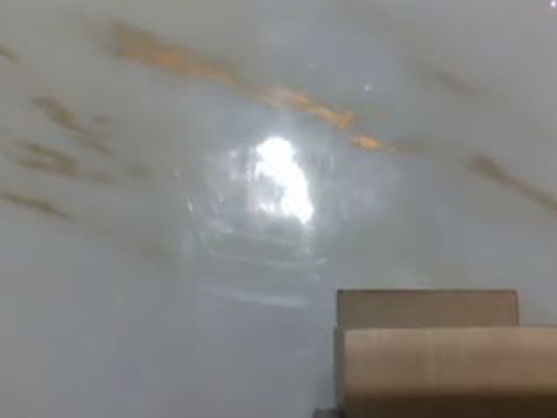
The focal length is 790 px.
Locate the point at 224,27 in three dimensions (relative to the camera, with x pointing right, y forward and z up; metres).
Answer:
(-0.022, 0.324, 0.073)

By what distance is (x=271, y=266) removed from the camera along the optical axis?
0.313 meters

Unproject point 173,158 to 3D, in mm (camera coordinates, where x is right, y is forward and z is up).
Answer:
(-42, 319, 20)

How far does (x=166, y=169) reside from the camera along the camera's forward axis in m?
0.319

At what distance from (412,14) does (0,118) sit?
169mm

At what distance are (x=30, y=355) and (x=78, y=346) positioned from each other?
1.9 cm

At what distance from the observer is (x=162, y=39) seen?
12.77 inches

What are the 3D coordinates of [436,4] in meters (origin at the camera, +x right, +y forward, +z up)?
(0.064, 0.320, 0.082)

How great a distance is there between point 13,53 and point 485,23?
190 mm

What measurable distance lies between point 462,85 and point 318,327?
0.369 feet

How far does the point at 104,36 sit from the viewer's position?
0.326 meters

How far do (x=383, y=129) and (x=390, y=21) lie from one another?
44mm

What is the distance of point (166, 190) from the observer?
31.8 cm

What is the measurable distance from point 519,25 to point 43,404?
0.789ft

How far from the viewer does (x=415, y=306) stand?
249 millimetres

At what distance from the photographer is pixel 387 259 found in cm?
31.1

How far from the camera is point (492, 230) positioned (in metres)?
0.310

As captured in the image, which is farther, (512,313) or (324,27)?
(324,27)

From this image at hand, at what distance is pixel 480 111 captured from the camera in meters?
0.315
